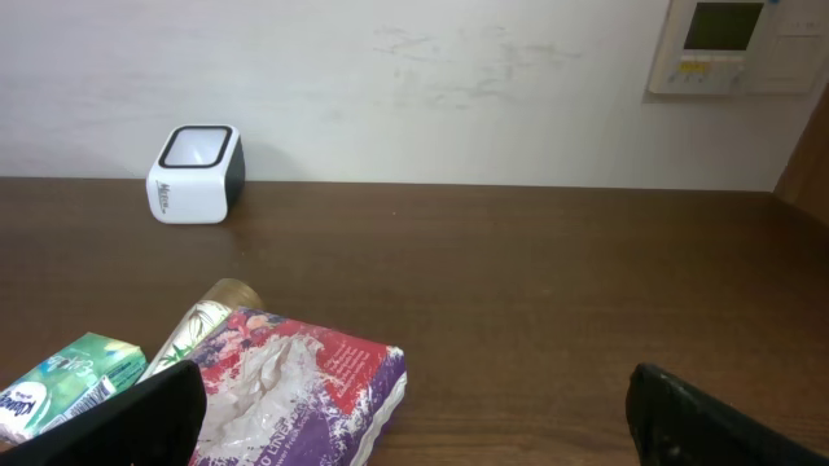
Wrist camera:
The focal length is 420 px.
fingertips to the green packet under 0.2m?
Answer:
No
